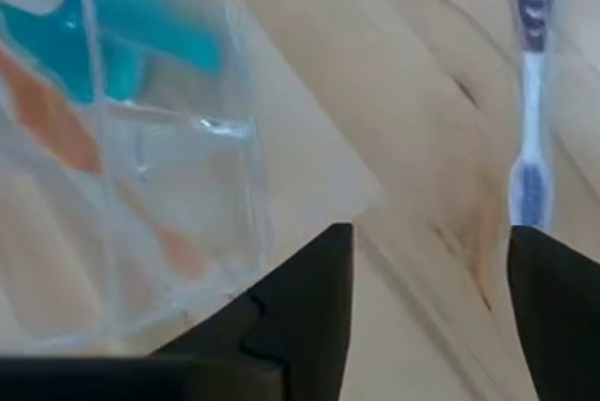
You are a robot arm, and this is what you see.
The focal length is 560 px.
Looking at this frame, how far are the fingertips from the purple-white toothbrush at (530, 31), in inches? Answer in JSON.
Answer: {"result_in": 4.2}
